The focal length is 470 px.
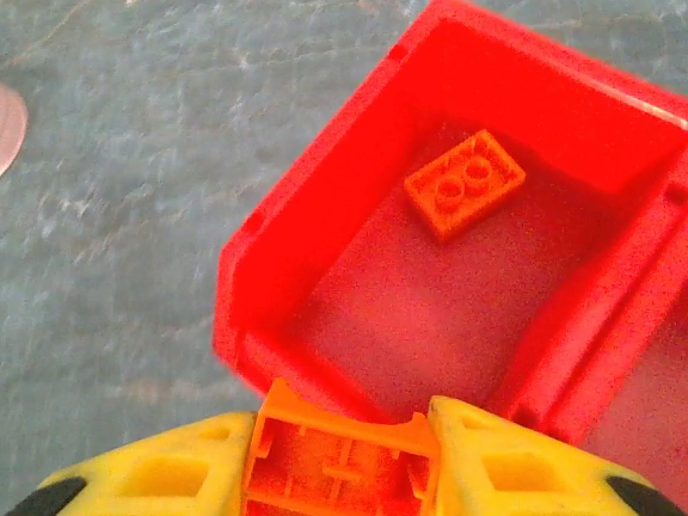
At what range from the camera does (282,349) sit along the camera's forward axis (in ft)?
0.664

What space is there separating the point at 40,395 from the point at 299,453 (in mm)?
244

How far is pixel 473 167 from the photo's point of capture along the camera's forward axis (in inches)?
8.82

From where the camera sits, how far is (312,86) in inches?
11.23

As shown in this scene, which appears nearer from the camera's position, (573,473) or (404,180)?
(573,473)

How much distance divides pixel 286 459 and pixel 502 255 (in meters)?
0.178

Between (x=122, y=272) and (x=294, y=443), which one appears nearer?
(x=294, y=443)

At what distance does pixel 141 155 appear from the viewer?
0.962 ft

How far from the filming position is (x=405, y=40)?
18.7 centimetres

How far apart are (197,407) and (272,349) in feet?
0.241

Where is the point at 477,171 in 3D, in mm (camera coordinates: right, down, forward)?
(64, -42, 225)

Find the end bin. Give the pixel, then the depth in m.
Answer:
[289,244], 0.193 m

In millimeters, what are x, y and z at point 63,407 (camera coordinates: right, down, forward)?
(-152, 82, 252)

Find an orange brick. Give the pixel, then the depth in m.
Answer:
(335,492), 0.077 m

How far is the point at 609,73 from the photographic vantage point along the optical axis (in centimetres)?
16.9

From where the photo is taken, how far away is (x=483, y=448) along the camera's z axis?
0.072 metres

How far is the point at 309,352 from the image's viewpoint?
9.11 inches

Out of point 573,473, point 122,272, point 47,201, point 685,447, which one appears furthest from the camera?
point 47,201

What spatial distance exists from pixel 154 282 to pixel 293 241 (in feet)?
0.372
